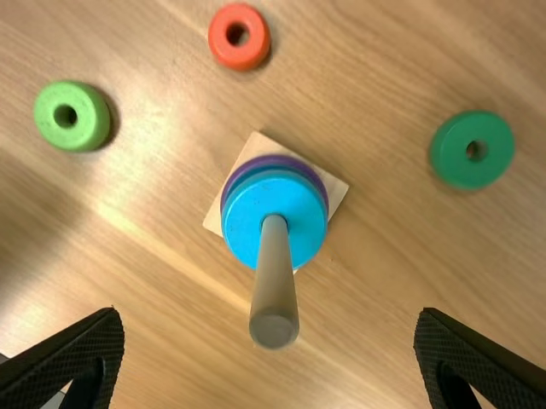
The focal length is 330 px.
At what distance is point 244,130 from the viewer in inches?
10.22

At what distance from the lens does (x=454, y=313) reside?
28.8cm

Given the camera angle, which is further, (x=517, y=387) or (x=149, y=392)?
(x=149, y=392)

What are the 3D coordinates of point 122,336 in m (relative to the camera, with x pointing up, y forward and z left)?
(-0.038, 0.097, 0.043)

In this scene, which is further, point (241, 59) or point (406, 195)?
point (406, 195)

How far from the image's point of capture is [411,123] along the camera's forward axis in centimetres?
25.4

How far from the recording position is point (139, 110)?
25.8 centimetres

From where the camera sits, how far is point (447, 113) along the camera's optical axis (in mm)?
252

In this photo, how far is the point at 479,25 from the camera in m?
0.238

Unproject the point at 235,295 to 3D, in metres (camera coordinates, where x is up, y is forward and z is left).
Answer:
(-0.078, 0.290, 0.028)

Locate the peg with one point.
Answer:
(273, 290)

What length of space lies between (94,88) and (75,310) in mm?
196

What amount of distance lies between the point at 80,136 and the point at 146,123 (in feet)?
0.158

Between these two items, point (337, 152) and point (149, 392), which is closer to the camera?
point (337, 152)

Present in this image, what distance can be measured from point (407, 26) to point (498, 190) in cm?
14.7

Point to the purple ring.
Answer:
(322, 190)

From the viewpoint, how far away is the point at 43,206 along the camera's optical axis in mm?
277

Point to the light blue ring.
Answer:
[248,223]

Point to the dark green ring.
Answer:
(471, 151)

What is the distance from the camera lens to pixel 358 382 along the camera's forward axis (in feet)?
1.004

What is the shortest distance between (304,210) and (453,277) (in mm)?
174
